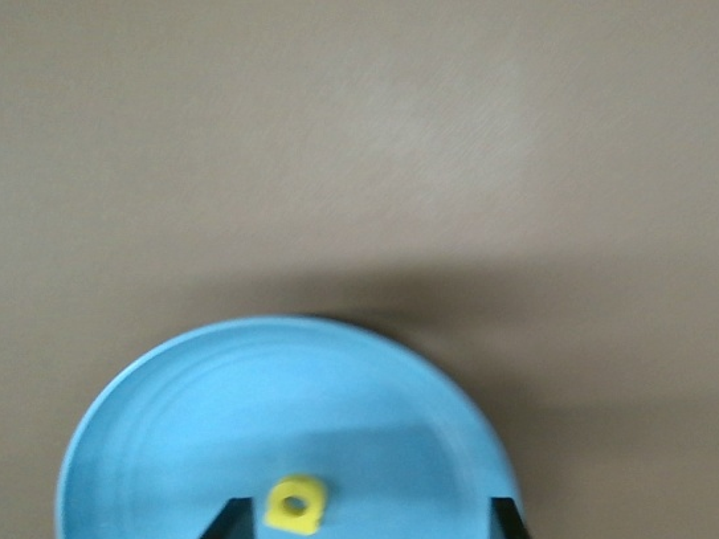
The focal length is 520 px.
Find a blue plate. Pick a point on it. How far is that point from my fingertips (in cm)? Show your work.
Where the fingertips would meet: at (371, 517), depth ≈ 16.4 cm
Blue plate: at (239, 404), depth ≈ 22.6 cm
Ahead = object depth - fingertip depth = 22.6 - 16.4 = 6.2 cm
Right of the fingertips ≈ -6.3 cm
Down from the fingertips ≈ -2.6 cm
Total distance = √(ahead² + right² + down²) = √(6.2² + (-6.3)² + (-2.6)²) = 9.2 cm
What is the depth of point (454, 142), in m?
0.21
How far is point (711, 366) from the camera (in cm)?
22.6
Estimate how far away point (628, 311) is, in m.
0.22
